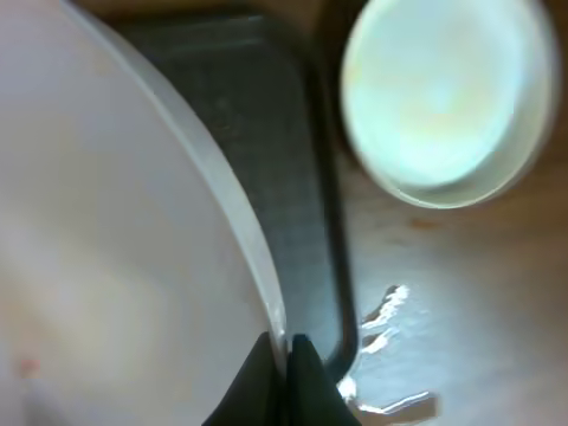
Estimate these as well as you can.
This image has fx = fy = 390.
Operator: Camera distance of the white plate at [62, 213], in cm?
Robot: 10.7
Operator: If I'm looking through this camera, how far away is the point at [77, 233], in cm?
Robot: 10.8
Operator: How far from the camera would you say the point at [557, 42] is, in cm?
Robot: 34.1
